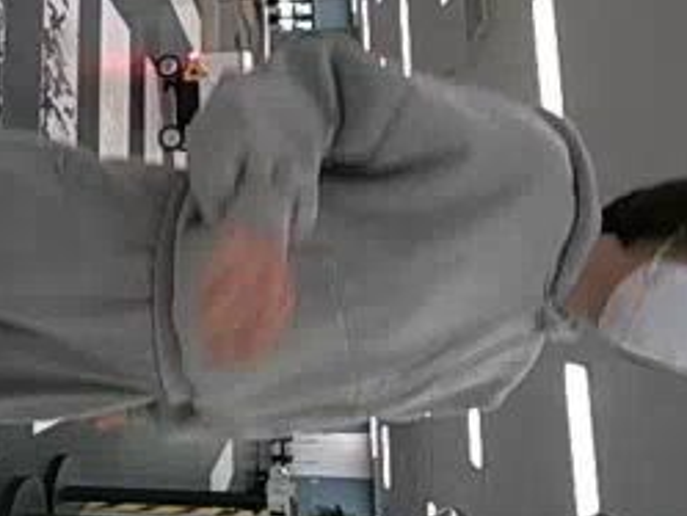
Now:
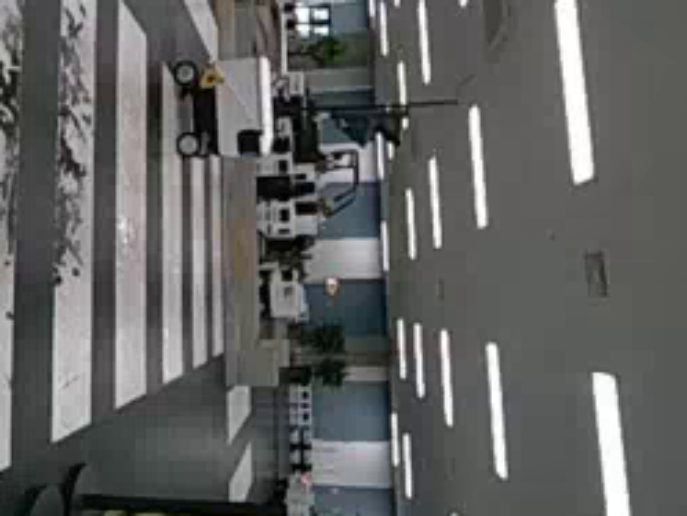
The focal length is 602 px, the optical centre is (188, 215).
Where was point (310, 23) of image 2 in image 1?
[293, 17]
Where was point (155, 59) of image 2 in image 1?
[139, 52]
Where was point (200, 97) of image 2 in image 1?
[183, 91]
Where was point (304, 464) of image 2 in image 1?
[285, 456]
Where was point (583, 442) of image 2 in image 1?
[555, 432]
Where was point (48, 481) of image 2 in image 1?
[30, 472]
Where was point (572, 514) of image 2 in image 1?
[544, 501]
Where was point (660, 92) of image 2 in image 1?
[632, 90]
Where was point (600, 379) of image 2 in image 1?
[572, 370]
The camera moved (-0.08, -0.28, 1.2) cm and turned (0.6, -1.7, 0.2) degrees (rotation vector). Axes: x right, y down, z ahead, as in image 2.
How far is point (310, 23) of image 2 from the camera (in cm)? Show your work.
Same point in image 1: (293, 17)
Lens distortion: small
Without the rotation = (293, 17) rotated by (-0.6, 1.7, -0.2) degrees = (310, 22)
Disparity in y = 22 - 23 = -1 px, too small to triangulate
Estimated depth: about 1346.8 cm
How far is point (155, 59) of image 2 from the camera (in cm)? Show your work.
Same point in image 1: (139, 52)
Lens distortion: small
Without the rotation = (139, 52) rotated by (-0.6, 1.7, -0.2) degrees = (156, 59)
Disparity in x = 156 - 155 = 1 px, too small to triangulate
Estimated depth: about 407.3 cm
